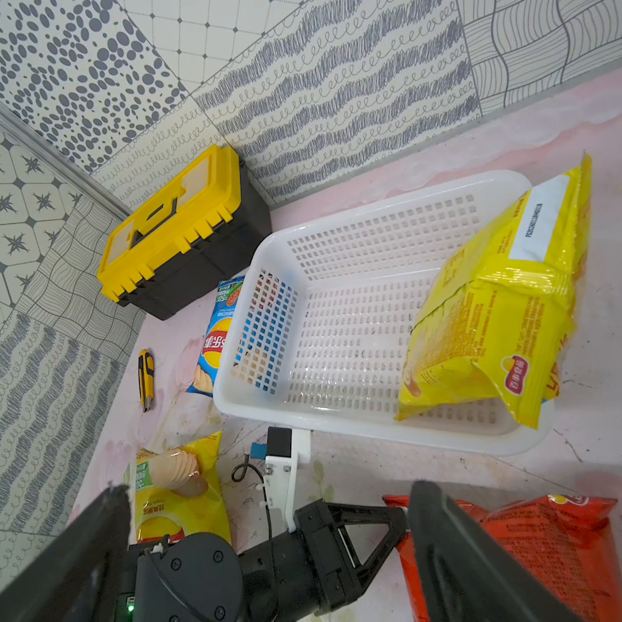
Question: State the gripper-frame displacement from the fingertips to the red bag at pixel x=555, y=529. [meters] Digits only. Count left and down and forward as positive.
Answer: (-0.209, 0.162, 0.097)

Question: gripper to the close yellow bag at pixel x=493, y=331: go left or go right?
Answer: right

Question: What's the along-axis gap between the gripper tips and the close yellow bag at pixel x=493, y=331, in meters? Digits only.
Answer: 0.130

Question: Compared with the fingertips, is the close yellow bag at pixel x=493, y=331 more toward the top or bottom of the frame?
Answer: top

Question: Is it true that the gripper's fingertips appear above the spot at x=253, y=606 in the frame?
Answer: yes

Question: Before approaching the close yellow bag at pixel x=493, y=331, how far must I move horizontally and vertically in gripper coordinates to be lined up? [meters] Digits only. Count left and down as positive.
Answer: (-0.144, 0.026)

